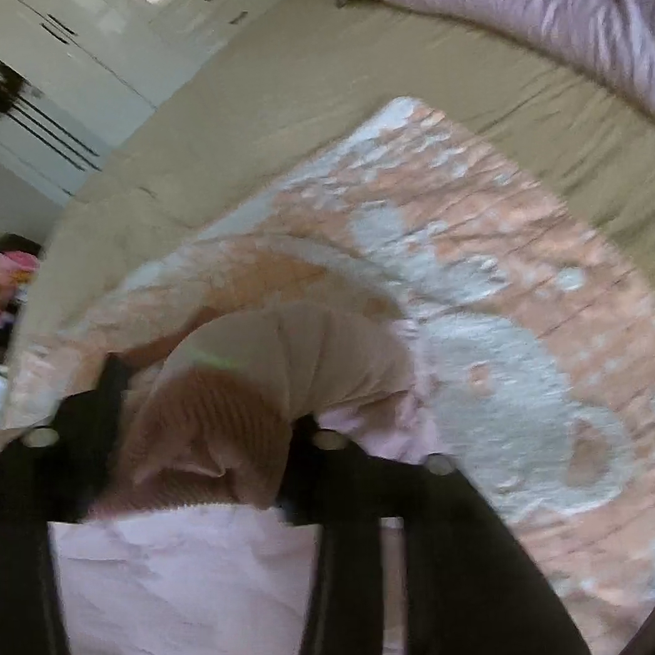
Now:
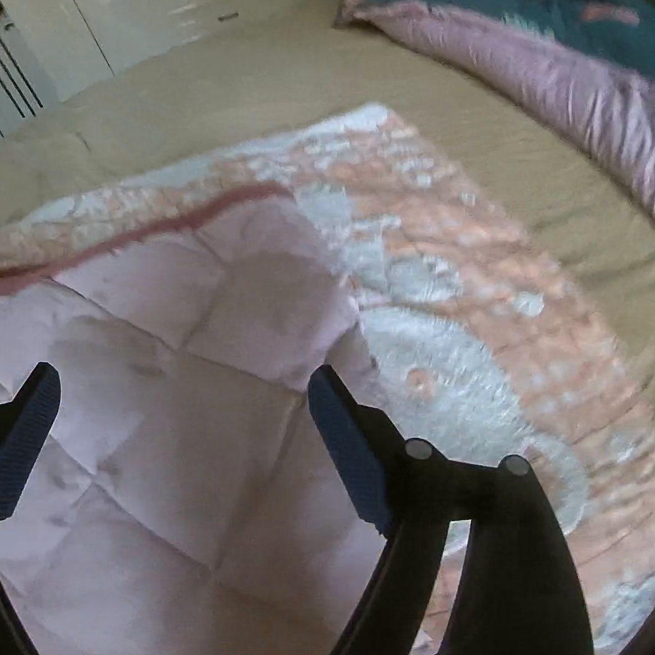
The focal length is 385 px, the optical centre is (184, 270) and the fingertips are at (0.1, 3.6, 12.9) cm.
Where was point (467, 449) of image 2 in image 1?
[520, 431]
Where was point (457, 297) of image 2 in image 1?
[504, 290]
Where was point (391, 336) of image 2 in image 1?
[451, 342]
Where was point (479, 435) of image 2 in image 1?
[531, 417]
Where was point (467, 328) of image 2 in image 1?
[515, 319]
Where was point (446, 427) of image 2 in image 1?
[502, 414]
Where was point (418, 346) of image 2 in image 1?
[474, 346]
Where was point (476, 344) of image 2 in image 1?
[524, 332]
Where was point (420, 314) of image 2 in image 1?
[473, 315]
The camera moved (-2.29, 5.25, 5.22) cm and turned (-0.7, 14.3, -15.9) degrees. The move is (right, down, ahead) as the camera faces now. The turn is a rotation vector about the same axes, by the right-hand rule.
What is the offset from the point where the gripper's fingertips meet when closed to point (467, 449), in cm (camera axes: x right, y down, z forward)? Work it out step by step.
Same point in image 1: (520, 431)
Lens distortion: too large to triangulate
Depth by eye ~ 15.8 cm
Right of the camera ~ 16.2 cm
Down from the camera ~ 10.3 cm
Offset = (right, down, depth) - fingertips = (16.2, 10.3, 15.8) - (0.1, 3.6, 12.9) = (16.1, 6.7, 2.9) cm
If I closed now, would that point be between the fingertips? no
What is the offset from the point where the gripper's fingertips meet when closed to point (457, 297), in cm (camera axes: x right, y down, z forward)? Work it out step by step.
Same point in image 1: (504, 290)
Lens distortion: too large to triangulate
Depth by eye ~ 22.8 cm
Right of the camera ~ 19.8 cm
Down from the camera ~ 2.0 cm
Offset = (right, down, depth) - fingertips = (19.8, 2.0, 22.8) - (0.1, 3.6, 12.9) = (19.7, -1.6, 9.9) cm
If I closed now, would that point be between the fingertips? no
